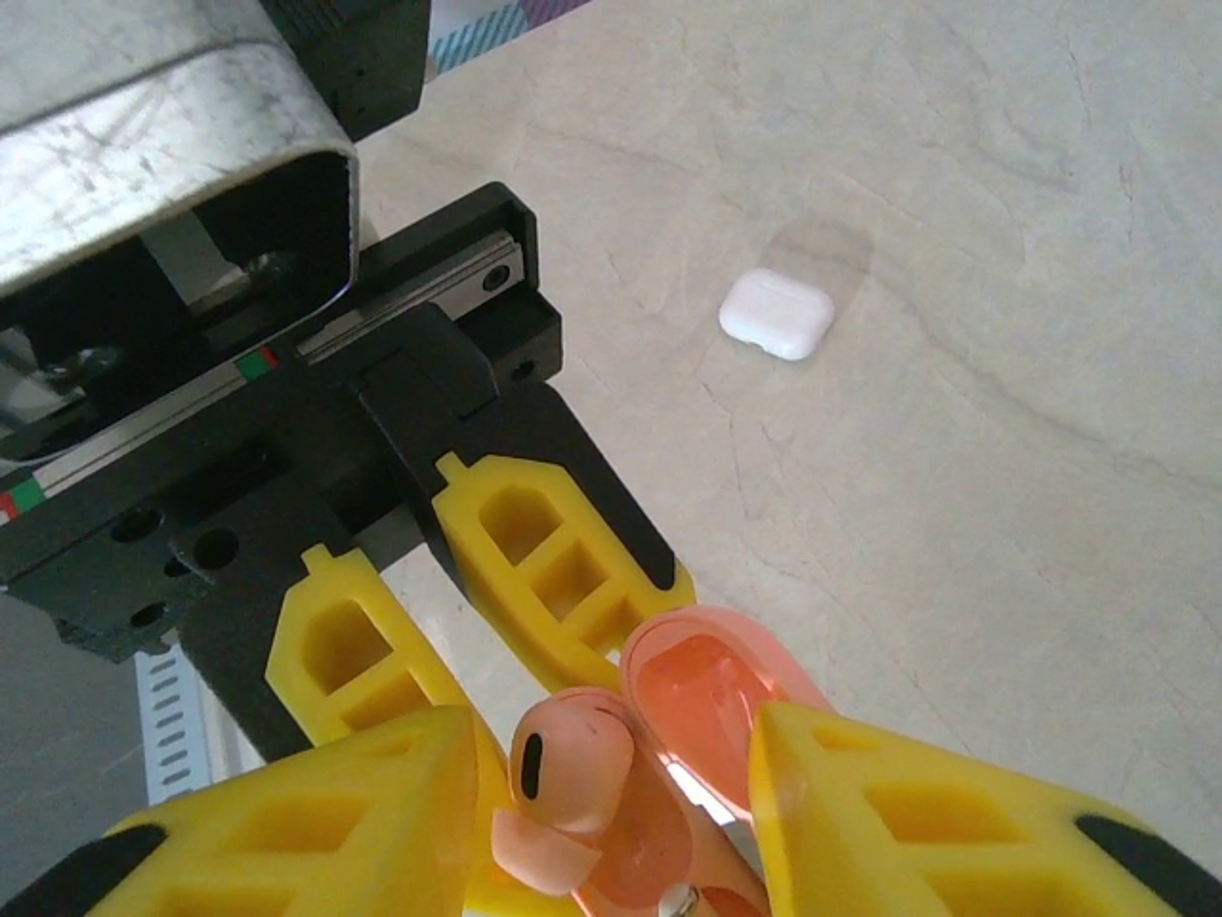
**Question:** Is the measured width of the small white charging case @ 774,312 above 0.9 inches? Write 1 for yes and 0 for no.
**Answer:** 1

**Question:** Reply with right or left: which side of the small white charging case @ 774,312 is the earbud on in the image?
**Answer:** Left.

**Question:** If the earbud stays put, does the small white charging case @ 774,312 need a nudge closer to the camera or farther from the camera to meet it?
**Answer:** Closer.

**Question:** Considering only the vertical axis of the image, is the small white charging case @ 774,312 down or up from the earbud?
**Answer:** Up.

